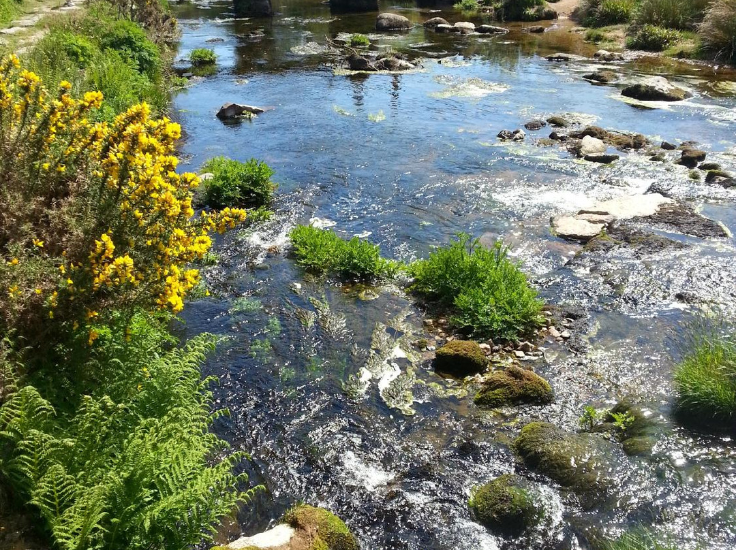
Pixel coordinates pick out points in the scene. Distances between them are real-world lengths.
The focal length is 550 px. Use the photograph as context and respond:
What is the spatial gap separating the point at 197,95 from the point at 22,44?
6.08 metres

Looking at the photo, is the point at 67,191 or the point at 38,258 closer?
the point at 38,258

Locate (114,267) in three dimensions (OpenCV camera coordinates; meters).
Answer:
(-2.10, -0.06, 4.61)

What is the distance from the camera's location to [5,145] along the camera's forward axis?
5.17m

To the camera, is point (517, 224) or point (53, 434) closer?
point (53, 434)

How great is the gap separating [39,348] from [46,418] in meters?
0.75

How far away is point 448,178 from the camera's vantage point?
543 inches

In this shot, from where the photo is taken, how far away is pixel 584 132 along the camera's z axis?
16078 millimetres

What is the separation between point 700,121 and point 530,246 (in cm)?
1032

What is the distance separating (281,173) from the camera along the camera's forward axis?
45.8 feet

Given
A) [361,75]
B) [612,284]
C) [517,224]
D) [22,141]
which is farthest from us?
[361,75]

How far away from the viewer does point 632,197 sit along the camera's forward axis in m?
12.3

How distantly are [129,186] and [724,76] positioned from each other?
955 inches

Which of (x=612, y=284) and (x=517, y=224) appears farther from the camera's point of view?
(x=517, y=224)

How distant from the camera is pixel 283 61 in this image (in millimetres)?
26109

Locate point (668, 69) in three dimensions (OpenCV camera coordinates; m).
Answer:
(12.56, -8.60, 23.22)

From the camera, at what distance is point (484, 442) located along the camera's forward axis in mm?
6340

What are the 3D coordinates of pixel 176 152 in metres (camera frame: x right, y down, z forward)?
(-5.17, -3.31, 15.02)

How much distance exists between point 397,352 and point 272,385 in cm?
188

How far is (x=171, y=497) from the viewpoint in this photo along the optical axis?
12.8 ft

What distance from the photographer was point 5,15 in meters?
19.4

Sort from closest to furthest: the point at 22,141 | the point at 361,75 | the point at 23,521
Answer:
the point at 23,521, the point at 22,141, the point at 361,75

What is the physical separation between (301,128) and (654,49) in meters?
19.5
